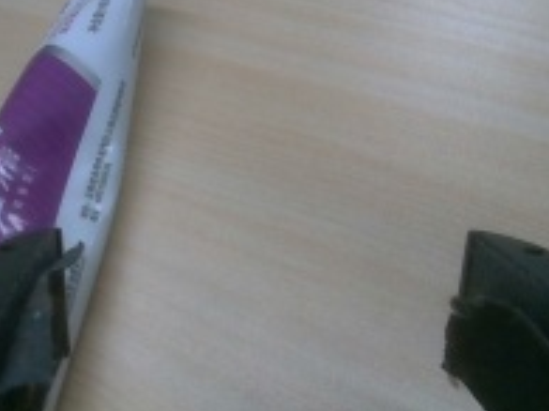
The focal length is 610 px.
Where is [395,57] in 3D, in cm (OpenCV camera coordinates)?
(3.7, -4.6, 20.0)

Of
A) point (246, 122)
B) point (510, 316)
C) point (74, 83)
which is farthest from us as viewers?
point (246, 122)

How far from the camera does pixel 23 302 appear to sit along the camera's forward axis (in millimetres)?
74

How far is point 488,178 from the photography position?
0.556 ft

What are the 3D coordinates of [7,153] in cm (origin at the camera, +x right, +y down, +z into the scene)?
(-6.7, -1.3, 14.7)

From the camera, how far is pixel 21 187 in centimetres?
14.4

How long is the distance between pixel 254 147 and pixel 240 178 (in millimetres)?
12

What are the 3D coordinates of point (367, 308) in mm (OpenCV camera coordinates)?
(22, 25, 149)

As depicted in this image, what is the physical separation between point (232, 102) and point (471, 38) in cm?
7.8

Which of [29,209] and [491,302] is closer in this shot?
[491,302]

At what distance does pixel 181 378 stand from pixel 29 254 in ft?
0.225

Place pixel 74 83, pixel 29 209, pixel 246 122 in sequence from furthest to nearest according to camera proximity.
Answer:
1. pixel 246 122
2. pixel 74 83
3. pixel 29 209

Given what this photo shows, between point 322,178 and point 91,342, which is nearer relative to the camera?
point 91,342

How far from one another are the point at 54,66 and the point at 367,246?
0.322 feet

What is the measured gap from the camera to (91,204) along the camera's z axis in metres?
0.153

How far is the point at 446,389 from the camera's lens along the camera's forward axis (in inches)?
5.36

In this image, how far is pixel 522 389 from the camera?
0.080 meters

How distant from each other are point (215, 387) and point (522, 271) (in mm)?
80

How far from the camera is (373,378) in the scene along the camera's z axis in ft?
0.455

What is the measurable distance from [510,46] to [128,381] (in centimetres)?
15.2

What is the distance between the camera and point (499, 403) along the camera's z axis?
8.5 centimetres

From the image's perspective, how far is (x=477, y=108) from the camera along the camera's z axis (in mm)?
185
